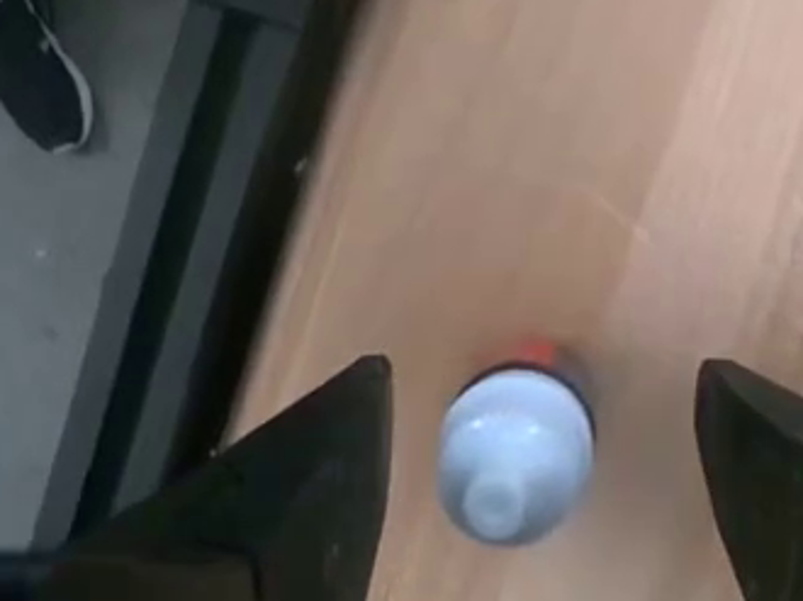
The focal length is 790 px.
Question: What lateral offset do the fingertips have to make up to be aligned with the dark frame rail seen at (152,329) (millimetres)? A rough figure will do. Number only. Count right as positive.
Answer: -64

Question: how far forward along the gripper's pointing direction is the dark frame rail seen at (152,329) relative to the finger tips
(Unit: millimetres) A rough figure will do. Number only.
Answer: 21

